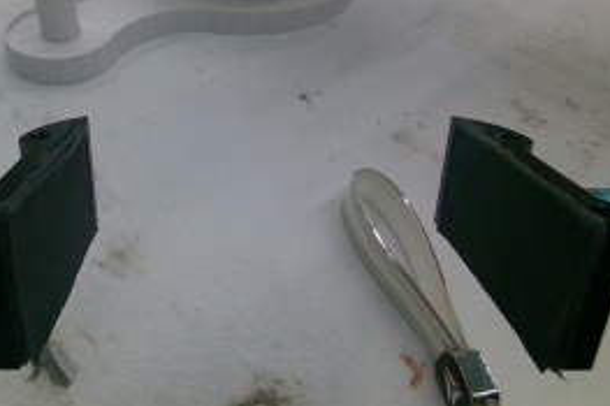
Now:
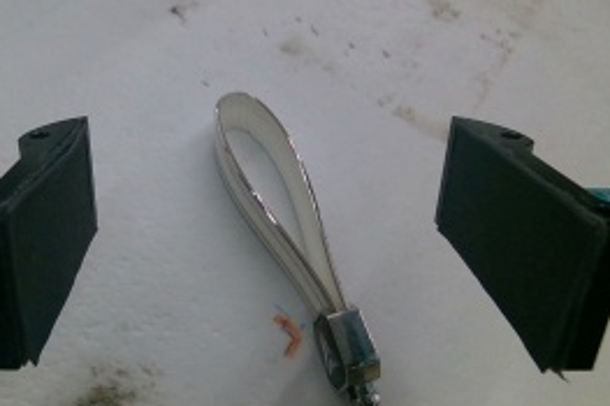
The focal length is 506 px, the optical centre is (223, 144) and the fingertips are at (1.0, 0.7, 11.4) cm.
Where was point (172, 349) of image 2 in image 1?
[317, 368]
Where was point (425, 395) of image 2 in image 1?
out of view
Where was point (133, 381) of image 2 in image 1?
[287, 390]
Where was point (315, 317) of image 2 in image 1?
[437, 357]
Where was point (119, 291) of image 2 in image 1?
[272, 317]
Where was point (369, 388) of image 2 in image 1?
out of view
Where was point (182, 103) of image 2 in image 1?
[314, 173]
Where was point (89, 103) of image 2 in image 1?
[237, 165]
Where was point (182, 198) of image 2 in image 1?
[318, 249]
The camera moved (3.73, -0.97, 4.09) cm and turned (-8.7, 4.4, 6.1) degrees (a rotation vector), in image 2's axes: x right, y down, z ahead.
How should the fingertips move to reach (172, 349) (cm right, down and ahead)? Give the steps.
In image 1: (317, 368)
Lens distortion: small
Corrected for the turn = (317, 368) rotated by (8.7, -4.4, -6.1) degrees = (291, 271)
Shift in x = 291 - 172 = 119 px
Pixels from centre = 291 - 223 = 68 px
Depth = (focal length * move right - pixels from centre * move ahead) / shift = (506 * 3.73 - 68 * 4.09) / 119 = (1887.38 - 278.12) / 119 = 1609.26 / 119 = 13.5 cm
Right of the camera = (x - centre x) * depth / focal length = (172 - 223) * 13.5 / 506 = -1.4 cm
Down from the camera = (y - centre y) * depth / focal length = (349 - 144) * 13.5 / 506 = 5.5 cm
From the fingertips = (right, down, depth) - fingertips = (-1.4, 5.5, 13.5) - (1.0, 0.7, 11.4) = (-2.4, 4.8, 2.1) cm
If I closed now, would that point be between the fingertips? no
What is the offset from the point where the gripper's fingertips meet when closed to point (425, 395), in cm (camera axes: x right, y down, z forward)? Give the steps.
In image 1: out of view, so can't triangulate
Depth ~ 12.8 cm
Right of the camera = (x - centre x) * depth / focal length = (425 - 223) * 12.8 / 506 = 5.1 cm
Down from the camera = (y - centre y) * depth / focal length = (395 - 144) * 12.8 / 506 = 6.3 cm
From the fingertips = (right, down, depth) - fingertips = (5.1, 6.3, 12.8) - (1.0, 0.7, 11.4) = (4.1, 5.6, 1.4) cm
If I closed now, would that point be between the fingertips? no
